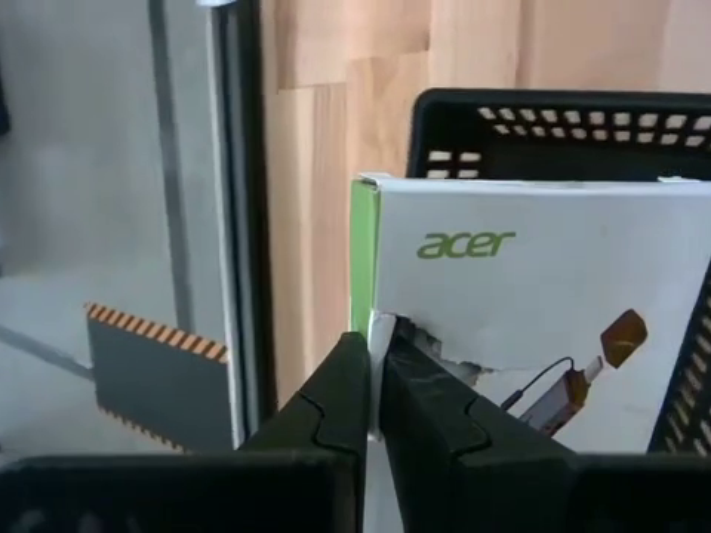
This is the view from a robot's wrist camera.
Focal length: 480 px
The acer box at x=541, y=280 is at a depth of 11cm.
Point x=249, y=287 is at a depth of 33cm.
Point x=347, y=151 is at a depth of 30cm.
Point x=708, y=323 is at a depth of 21cm.
